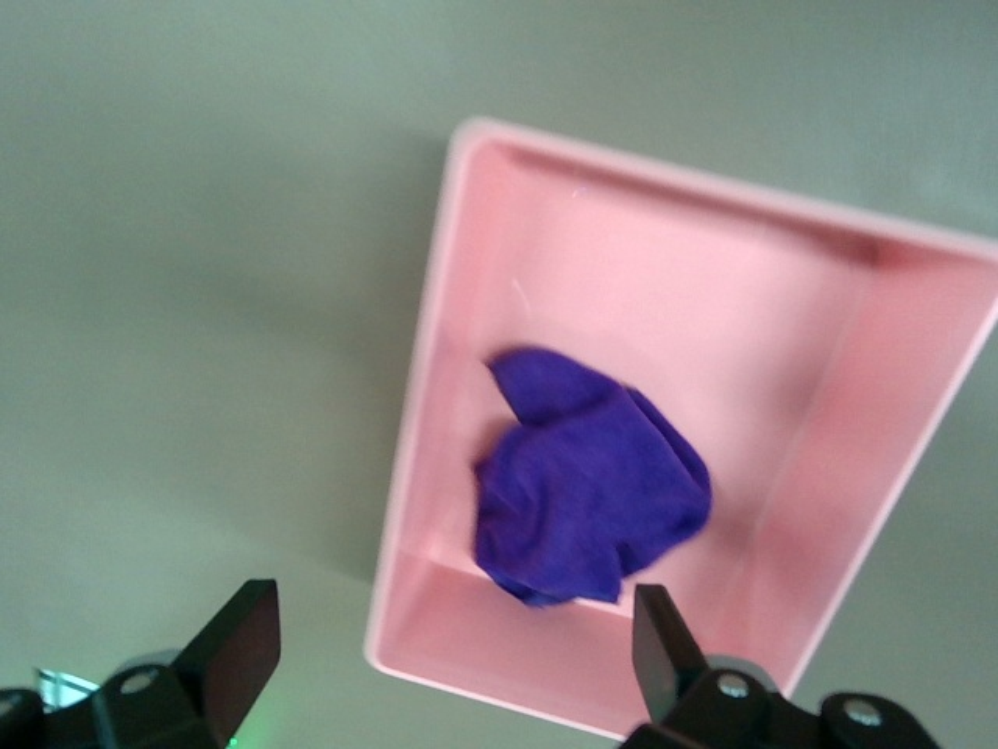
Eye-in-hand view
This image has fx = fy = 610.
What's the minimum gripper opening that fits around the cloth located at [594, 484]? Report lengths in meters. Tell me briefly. It measures about 0.153 m.
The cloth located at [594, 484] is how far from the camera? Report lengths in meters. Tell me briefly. The cloth located at [594, 484] sits about 0.377 m away.
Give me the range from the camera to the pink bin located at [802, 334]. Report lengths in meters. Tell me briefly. The depth is 0.366 m.
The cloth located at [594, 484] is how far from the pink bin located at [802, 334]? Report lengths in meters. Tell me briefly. I'd say 0.156 m.
